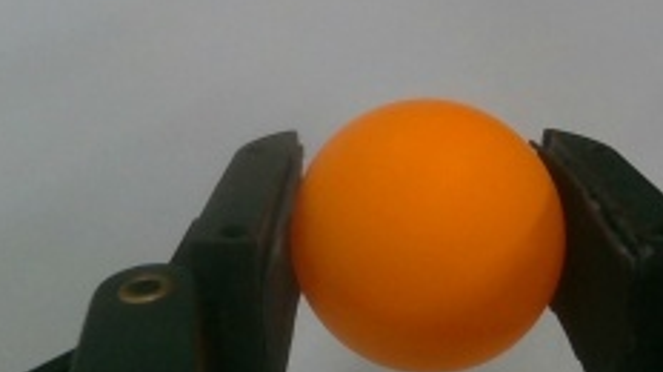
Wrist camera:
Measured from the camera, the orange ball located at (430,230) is 7 centimeters away.
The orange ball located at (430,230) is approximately 3 centimeters in width.
